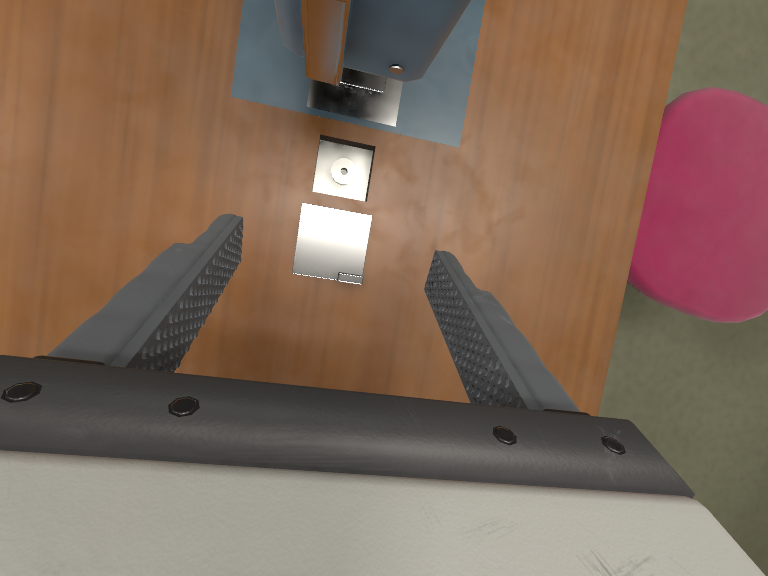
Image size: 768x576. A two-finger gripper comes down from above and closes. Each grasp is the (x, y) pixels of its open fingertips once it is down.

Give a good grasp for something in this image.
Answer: [[346, 295], [353, 259]]

